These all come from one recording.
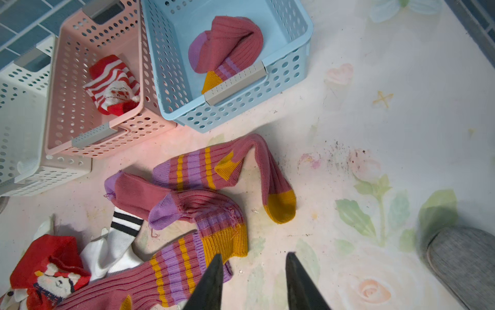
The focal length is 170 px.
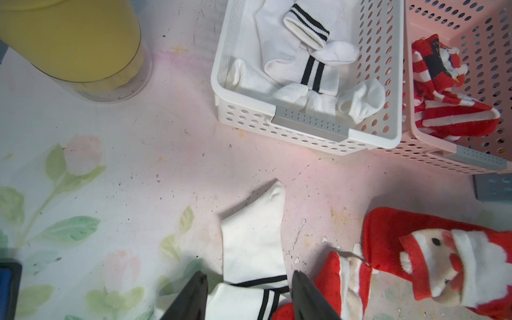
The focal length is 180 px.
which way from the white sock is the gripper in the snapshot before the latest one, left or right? right
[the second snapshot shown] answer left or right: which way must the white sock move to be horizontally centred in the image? left
